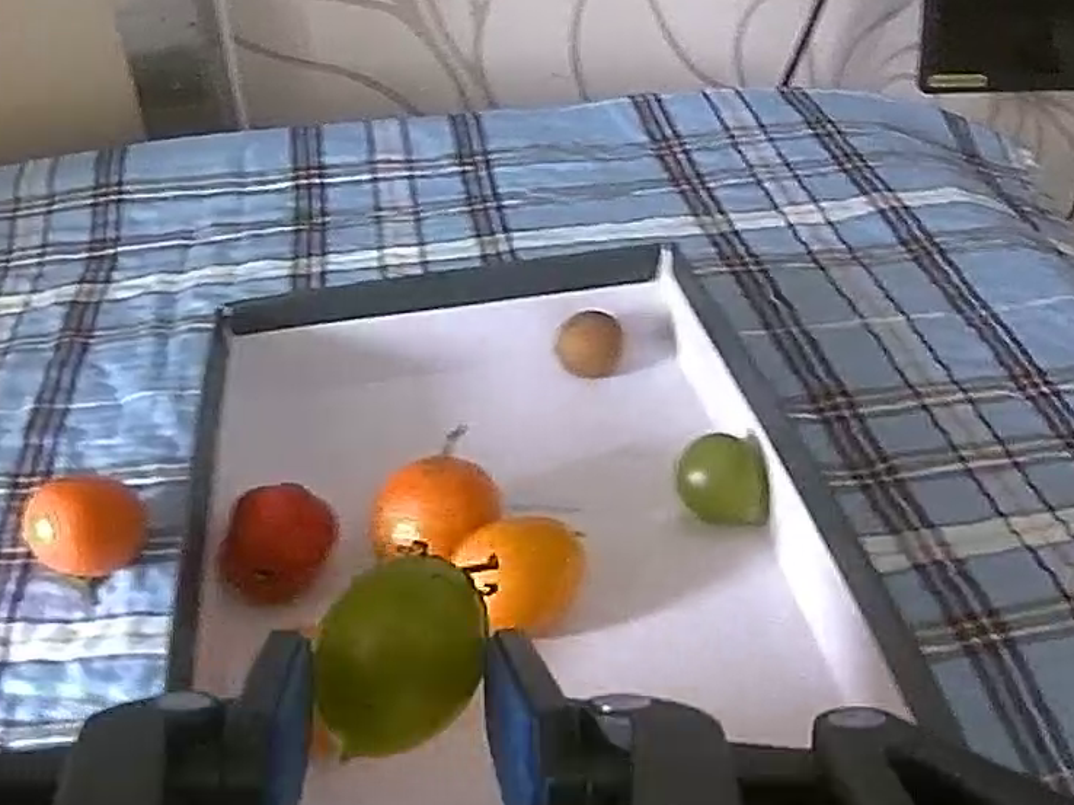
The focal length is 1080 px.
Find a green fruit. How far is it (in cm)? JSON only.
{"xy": [402, 636], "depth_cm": 14.2}
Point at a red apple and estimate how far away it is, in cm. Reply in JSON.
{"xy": [281, 537], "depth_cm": 30.9}
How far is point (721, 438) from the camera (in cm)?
32.0
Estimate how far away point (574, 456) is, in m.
0.362
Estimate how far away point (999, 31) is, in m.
0.597
